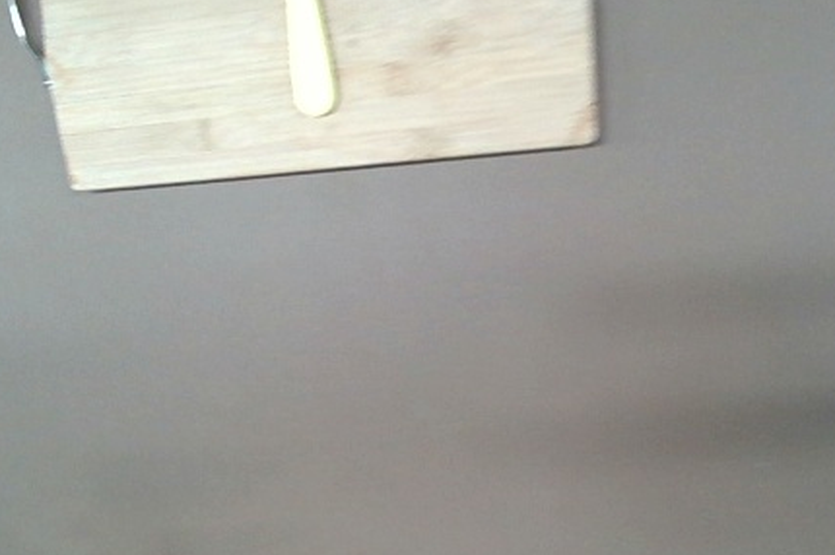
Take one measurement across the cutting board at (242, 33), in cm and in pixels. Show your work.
Actual size ≈ 33.1 cm
Opposite edges: (46, 51), (591, 2)
Size in the image = √((591 - 46)² + (51 - 2)²) = 547 px
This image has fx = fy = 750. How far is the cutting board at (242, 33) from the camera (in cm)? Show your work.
Depth = focal length × actual size / size in the image = 750 × 33.1 / 547 = 45.4 cm
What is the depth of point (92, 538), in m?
0.57
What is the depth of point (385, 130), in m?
0.45
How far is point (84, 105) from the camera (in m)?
0.47
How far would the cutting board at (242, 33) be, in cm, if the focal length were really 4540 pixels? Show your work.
Depth = focal length × actual size / size in the image = 4540 × 33.1 / 547 = 274.7 cm
